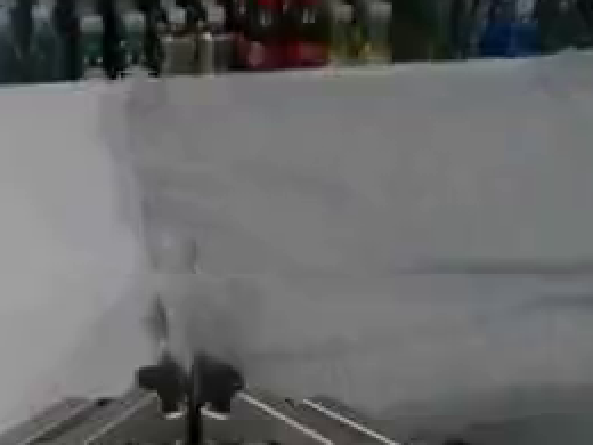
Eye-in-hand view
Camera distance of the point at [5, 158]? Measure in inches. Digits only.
15.5
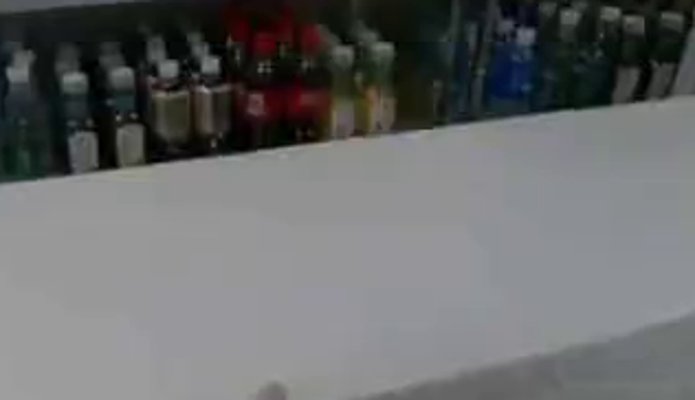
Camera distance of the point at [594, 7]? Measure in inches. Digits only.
54.3
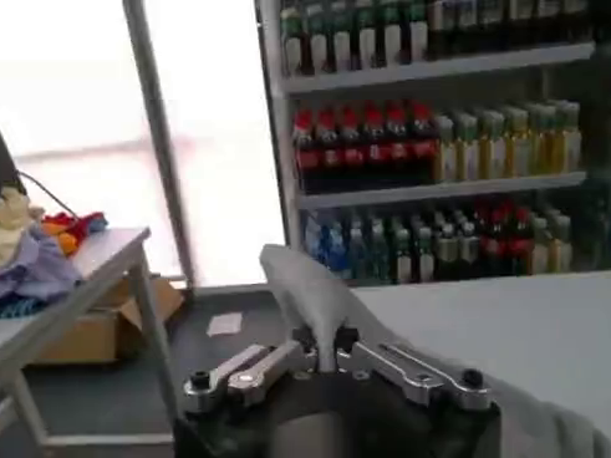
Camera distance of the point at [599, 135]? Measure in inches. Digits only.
46.3
